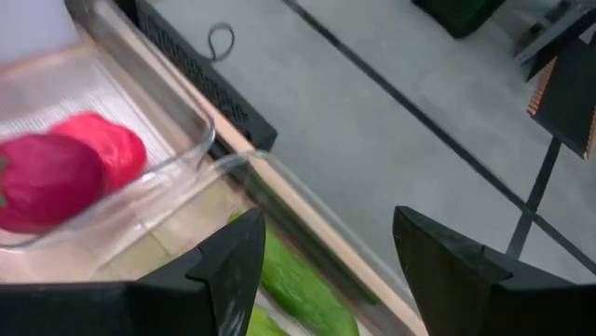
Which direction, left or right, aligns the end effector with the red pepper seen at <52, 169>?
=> Left.
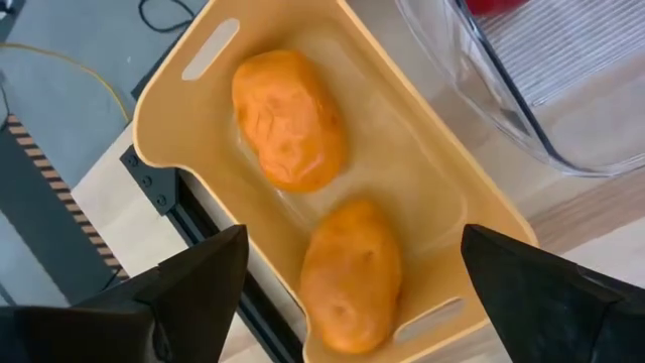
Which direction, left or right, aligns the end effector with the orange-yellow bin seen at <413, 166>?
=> Right.
